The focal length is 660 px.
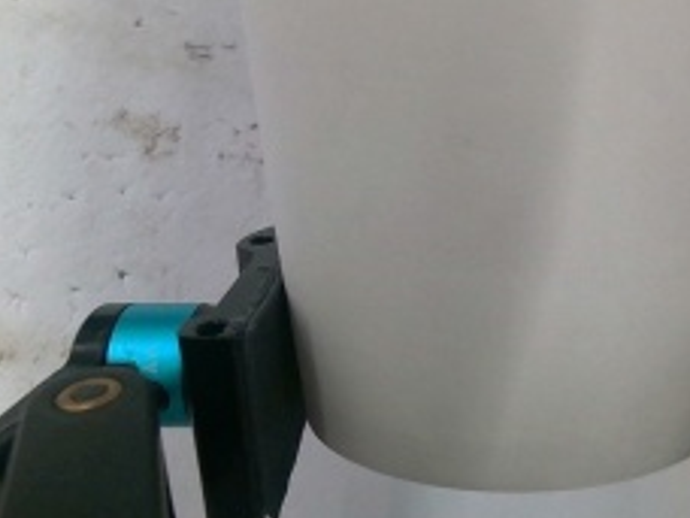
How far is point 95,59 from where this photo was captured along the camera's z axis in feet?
0.707

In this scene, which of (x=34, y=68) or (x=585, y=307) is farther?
(x=34, y=68)

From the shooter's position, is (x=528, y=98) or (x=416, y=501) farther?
(x=416, y=501)

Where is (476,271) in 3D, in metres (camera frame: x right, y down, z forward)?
(0.014, 0.001, 0.066)

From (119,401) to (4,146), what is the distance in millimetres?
167

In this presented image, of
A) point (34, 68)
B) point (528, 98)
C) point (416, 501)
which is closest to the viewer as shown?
point (528, 98)

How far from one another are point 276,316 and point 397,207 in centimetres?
2.5

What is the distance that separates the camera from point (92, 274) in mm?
203

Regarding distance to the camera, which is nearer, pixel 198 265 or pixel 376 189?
pixel 376 189

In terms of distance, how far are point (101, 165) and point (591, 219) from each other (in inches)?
6.97

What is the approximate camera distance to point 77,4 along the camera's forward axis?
219 millimetres

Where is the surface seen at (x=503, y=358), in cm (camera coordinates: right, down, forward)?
(1.7, 1.1, 6.8)

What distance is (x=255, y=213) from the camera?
0.675 ft

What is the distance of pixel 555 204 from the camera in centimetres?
6.3

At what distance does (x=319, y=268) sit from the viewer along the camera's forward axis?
77 mm

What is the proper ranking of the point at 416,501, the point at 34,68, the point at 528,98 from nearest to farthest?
the point at 528,98 < the point at 416,501 < the point at 34,68

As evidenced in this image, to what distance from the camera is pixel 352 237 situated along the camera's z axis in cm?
7.2

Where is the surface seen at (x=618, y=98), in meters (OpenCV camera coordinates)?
(0.026, -0.015, 0.060)

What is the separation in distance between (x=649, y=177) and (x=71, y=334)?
0.178 metres

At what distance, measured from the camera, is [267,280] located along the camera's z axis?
3.50 inches

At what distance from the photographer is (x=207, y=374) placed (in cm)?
7.5

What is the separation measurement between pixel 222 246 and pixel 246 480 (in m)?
0.132

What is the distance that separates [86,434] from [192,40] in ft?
0.573
